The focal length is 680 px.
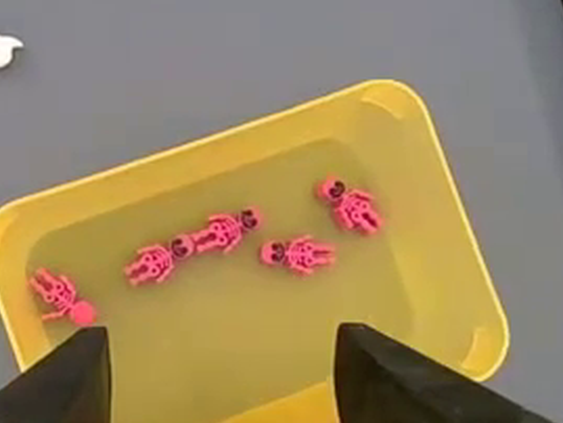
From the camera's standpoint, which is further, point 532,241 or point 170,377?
point 532,241

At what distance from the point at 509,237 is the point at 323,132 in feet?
0.36

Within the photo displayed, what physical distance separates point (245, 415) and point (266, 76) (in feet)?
0.54

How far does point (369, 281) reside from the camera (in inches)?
13.43

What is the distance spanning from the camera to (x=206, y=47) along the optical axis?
339 mm

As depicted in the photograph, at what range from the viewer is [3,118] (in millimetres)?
310

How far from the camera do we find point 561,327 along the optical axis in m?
0.36

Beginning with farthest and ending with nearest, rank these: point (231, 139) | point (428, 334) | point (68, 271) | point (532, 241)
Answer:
point (532, 241), point (428, 334), point (68, 271), point (231, 139)

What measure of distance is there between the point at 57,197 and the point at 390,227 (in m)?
0.16

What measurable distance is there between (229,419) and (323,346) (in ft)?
0.19

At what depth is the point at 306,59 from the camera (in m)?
0.35

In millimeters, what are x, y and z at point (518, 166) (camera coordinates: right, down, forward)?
(116, -22, 371)

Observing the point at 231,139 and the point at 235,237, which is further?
the point at 235,237

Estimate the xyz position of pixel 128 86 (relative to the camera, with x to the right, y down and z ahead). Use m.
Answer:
(-0.074, -0.060, 0.327)

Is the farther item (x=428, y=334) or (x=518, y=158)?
(x=518, y=158)

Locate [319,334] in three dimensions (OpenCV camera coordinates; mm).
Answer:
(17, 59, 332)

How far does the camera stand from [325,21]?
356 mm

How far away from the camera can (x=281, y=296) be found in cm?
32.9

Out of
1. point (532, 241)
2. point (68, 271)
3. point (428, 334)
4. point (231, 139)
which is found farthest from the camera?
point (532, 241)

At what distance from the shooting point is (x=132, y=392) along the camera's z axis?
30.6 centimetres

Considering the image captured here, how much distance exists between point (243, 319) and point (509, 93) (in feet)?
0.59

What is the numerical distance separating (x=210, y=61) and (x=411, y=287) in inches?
5.77

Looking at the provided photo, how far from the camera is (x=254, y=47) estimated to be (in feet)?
1.13
